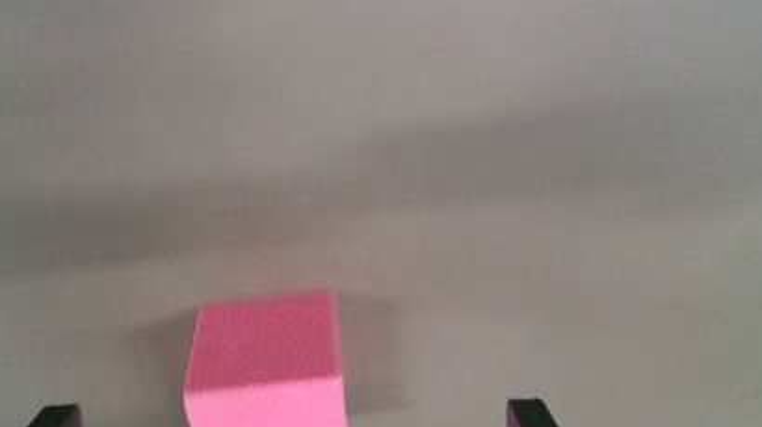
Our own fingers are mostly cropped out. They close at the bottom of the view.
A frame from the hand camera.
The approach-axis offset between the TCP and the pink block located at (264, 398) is 3.2 in.
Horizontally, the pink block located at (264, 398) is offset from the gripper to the left.
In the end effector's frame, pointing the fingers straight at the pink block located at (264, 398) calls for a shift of 0.7 in left and 1.4 in down.
